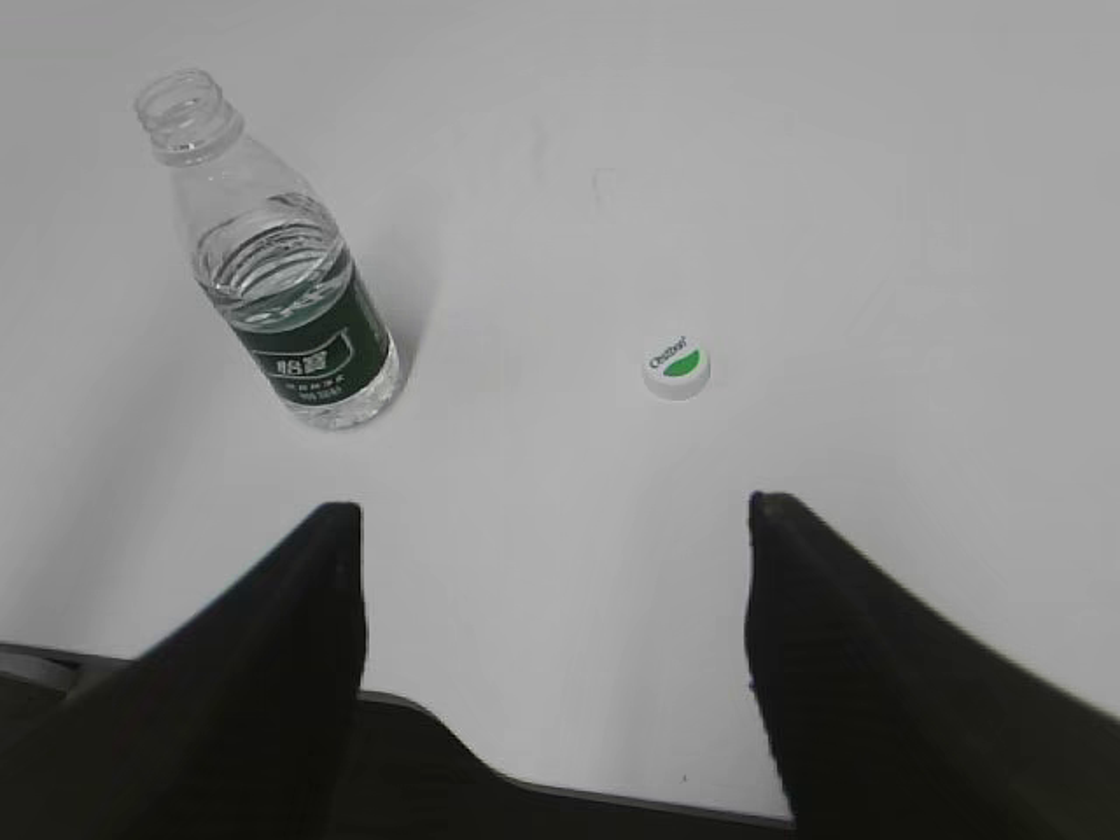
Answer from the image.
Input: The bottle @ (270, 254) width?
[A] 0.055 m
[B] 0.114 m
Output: [A] 0.055 m
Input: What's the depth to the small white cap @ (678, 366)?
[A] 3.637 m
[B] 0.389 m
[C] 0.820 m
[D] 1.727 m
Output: [B] 0.389 m
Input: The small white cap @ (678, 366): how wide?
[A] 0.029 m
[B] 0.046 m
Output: [A] 0.029 m
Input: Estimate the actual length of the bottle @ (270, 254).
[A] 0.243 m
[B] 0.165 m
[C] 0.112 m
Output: [B] 0.165 m
